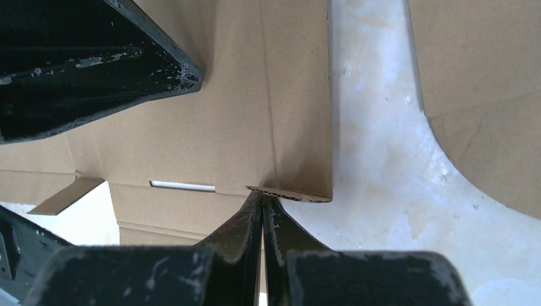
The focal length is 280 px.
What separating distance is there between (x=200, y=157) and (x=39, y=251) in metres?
0.228

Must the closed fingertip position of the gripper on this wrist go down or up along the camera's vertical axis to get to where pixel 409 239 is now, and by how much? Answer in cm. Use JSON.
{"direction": "down", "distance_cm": 2.1}

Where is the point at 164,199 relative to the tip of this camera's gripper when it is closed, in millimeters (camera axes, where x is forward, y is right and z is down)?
(31, -65, 9)

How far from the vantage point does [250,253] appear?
0.067m

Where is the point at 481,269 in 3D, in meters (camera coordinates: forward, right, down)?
(0.126, 0.098, 0.053)

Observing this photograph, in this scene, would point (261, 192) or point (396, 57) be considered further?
point (261, 192)

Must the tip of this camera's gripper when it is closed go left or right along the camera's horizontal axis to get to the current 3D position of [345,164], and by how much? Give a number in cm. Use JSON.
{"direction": "right", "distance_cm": 4.0}

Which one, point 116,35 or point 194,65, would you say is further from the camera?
point 194,65

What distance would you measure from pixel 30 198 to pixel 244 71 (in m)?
0.226

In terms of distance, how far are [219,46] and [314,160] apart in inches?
2.87

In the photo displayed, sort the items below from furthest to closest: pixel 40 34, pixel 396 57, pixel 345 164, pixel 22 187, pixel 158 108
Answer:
pixel 22 187 → pixel 158 108 → pixel 345 164 → pixel 396 57 → pixel 40 34

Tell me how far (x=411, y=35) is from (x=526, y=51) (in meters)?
0.038

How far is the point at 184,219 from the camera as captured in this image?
0.591ft

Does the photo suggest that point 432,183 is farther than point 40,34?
Yes

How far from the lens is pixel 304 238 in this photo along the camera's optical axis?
0.082 metres

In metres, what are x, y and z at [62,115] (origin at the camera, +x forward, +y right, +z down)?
(0.099, -0.075, -0.014)

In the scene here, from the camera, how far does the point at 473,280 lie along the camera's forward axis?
128 millimetres

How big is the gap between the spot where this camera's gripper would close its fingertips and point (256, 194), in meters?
0.018

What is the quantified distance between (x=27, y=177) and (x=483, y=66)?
0.313m

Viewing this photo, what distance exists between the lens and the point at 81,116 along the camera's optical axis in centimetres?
10.3

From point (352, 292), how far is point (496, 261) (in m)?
0.134

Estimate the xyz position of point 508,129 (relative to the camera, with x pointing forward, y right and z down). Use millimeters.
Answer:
(103, 90, -10)

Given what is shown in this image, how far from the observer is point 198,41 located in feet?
0.451

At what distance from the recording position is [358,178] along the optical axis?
133 millimetres

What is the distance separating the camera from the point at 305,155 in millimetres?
136

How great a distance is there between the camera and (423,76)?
108mm

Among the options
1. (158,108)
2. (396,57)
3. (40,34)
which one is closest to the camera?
(40,34)
